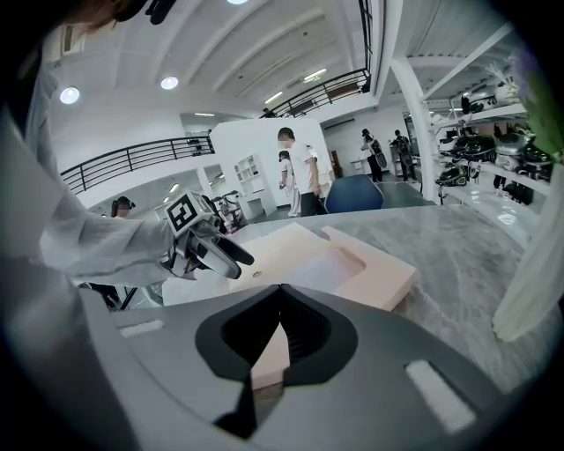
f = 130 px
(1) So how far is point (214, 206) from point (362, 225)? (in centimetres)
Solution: My estimate is 220.5 centimetres.
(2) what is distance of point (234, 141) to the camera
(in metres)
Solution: Its depth is about 3.948 metres.
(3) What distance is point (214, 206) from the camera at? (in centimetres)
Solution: I'd estimate 209.0 centimetres.
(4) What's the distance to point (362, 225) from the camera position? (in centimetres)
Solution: Roughly 41.8 centimetres.
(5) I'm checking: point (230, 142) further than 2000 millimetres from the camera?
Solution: yes
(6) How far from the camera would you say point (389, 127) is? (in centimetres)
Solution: About 311.9 centimetres from the camera.
